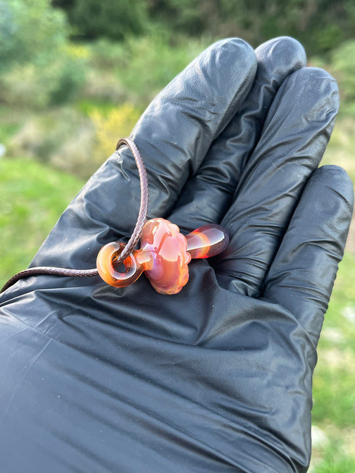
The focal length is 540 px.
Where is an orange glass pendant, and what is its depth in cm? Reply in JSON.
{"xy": [161, 255], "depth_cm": 17.5}
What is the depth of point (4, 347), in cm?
17.9
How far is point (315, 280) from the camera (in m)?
0.187
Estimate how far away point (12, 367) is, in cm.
17.5
